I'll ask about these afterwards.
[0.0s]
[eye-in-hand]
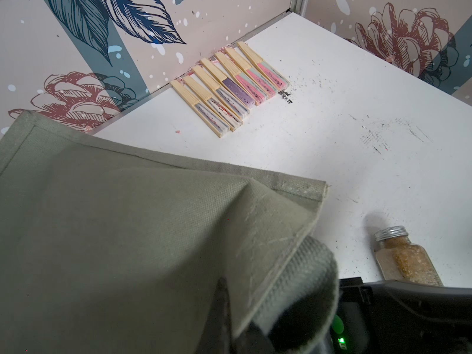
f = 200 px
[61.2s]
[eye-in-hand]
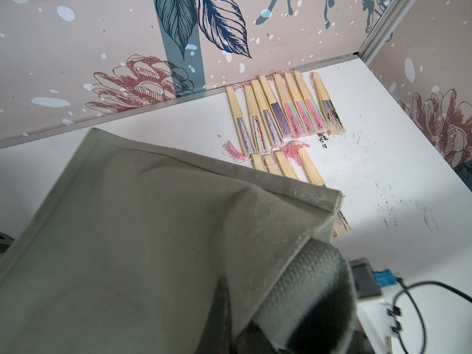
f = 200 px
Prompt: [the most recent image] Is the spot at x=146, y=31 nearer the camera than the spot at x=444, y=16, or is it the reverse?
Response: spot at x=146, y=31

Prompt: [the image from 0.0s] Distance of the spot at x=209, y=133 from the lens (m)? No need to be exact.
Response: 0.44

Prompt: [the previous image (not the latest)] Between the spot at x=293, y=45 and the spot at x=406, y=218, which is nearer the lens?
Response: spot at x=406, y=218

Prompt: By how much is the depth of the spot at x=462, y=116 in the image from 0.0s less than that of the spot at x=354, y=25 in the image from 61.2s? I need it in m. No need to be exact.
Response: 0.14

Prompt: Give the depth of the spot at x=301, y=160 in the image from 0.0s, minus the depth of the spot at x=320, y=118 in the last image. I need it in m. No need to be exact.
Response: -0.13

